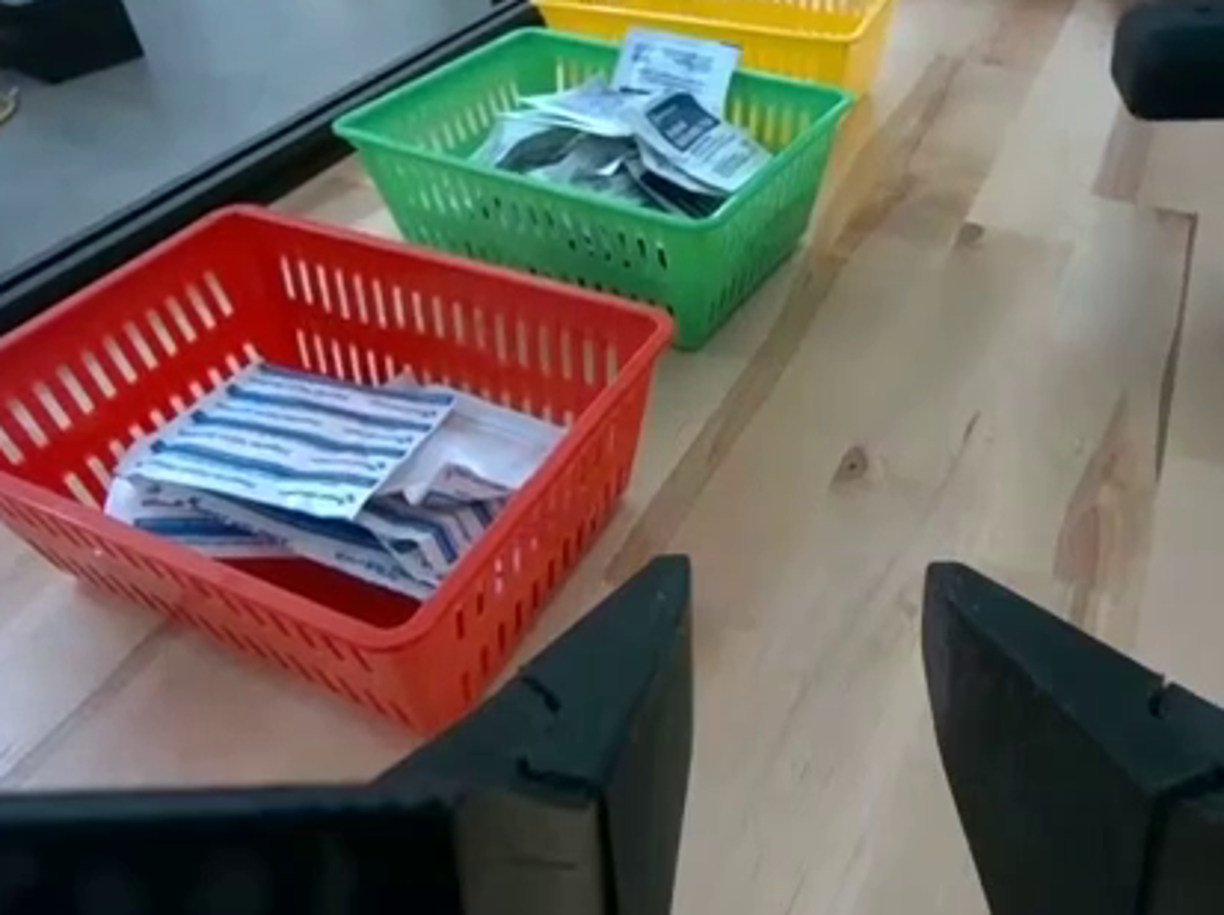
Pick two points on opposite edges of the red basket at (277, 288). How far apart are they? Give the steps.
Actual span ≈ 15.2 cm
Edges: (58, 308), (587, 541)
Span in the image = √((587 − 58)² + (541 − 308)²) = 578 px
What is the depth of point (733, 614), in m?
0.246
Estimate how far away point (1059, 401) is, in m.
0.308
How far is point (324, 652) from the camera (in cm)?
19.8
